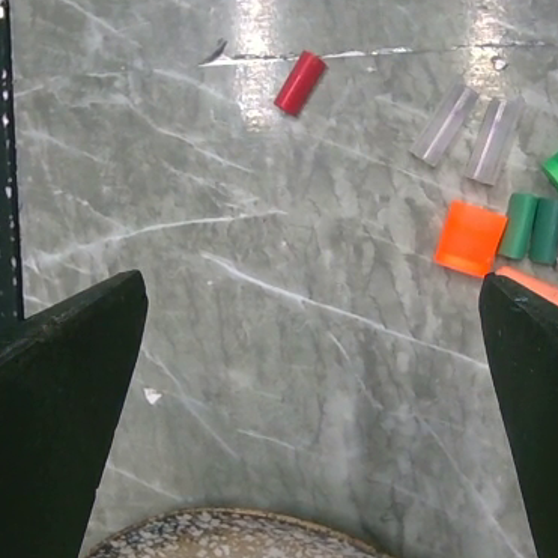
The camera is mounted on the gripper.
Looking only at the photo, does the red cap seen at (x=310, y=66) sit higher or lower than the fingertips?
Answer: higher
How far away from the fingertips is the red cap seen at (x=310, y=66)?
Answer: approximately 0.163 m
